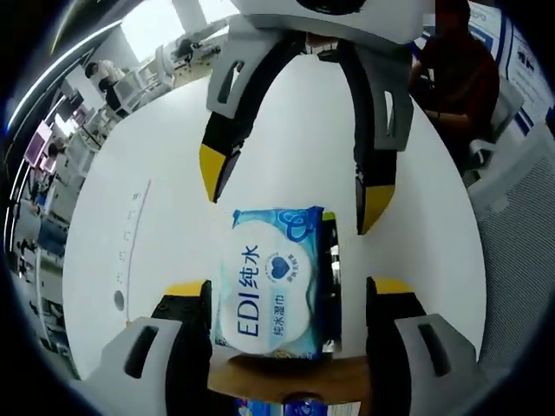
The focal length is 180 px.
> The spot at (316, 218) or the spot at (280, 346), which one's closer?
spot at (280, 346)
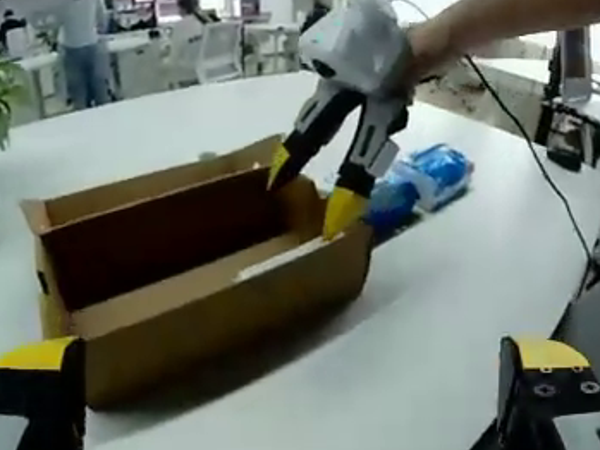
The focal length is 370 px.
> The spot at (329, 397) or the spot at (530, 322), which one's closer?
spot at (329, 397)
